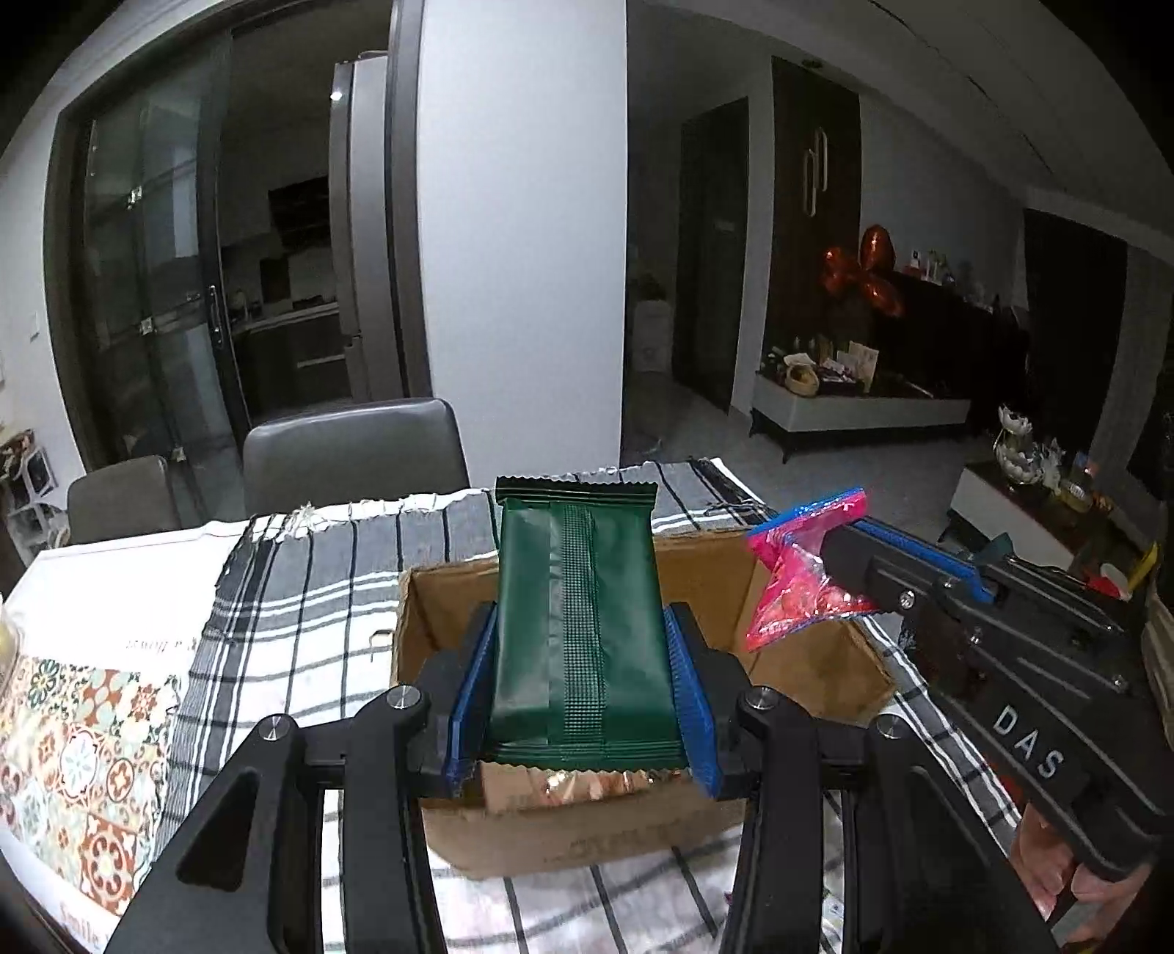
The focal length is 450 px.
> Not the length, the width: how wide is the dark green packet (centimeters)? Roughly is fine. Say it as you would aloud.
four centimetres
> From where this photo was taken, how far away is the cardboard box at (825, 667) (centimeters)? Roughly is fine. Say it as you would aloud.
twenty-two centimetres
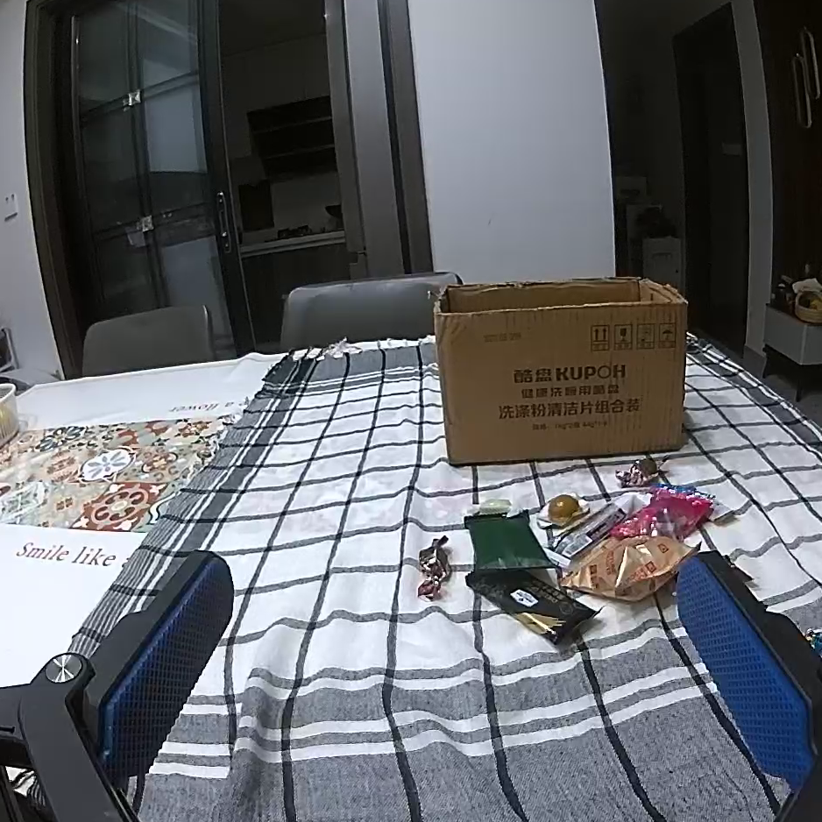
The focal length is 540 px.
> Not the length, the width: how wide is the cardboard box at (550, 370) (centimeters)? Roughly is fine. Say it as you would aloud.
twenty-three centimetres
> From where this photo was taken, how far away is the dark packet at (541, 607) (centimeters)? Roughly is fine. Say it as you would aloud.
thirty-two centimetres
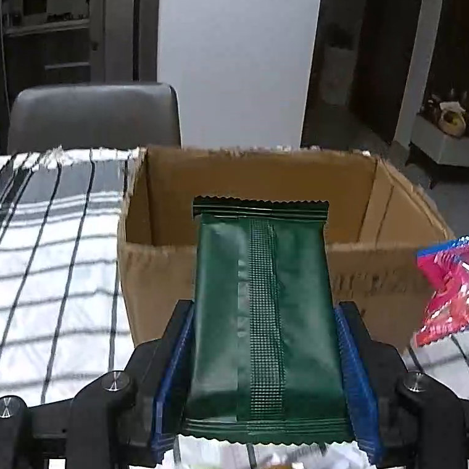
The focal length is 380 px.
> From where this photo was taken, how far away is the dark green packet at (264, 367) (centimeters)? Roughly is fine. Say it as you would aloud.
ten centimetres
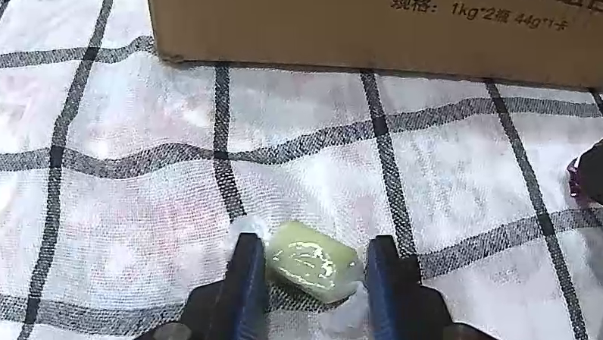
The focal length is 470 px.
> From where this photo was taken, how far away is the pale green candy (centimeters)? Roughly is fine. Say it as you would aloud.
thirteen centimetres
